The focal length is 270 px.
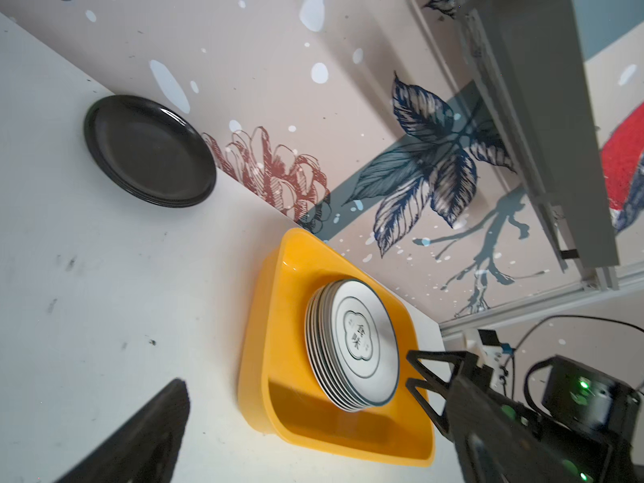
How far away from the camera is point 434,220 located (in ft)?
1.852

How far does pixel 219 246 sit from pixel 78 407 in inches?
7.90

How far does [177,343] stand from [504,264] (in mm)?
712

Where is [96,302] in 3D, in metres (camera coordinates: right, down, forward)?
(-0.204, 0.051, 0.242)

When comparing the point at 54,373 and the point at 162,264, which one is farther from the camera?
the point at 162,264

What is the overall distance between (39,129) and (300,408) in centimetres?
40.8

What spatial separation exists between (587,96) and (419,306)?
2.264ft

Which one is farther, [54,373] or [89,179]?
[89,179]

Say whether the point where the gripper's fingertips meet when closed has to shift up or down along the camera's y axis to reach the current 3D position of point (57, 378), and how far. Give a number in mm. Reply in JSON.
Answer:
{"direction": "down", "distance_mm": 49}

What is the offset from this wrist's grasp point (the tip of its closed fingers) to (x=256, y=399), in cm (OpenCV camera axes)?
(-6.0, 9.2, 16.8)

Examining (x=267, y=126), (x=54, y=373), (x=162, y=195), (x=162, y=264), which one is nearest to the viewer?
(x=54, y=373)

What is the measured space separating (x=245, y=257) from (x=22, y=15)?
1.158ft

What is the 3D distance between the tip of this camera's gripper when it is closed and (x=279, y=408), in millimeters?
284

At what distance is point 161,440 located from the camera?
0.079 metres

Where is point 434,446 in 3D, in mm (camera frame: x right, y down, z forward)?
(175, 299, 434)

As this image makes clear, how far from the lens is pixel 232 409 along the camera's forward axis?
295mm

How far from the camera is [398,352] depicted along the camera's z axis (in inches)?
19.97

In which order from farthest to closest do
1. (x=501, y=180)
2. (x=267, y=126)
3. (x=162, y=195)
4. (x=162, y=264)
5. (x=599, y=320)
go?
(x=599, y=320) > (x=501, y=180) > (x=267, y=126) > (x=162, y=195) > (x=162, y=264)

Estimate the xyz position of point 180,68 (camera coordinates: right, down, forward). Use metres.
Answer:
(-0.180, -0.206, 0.337)

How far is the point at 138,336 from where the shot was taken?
256 mm

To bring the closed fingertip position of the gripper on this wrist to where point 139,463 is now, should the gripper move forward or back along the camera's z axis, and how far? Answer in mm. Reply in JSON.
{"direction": "back", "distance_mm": 25}

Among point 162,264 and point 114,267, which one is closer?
point 114,267

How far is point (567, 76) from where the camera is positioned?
0.637ft

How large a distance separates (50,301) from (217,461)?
201 mm

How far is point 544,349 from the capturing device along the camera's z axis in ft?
2.367

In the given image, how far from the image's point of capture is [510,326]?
0.799m

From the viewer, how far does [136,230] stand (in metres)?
0.293
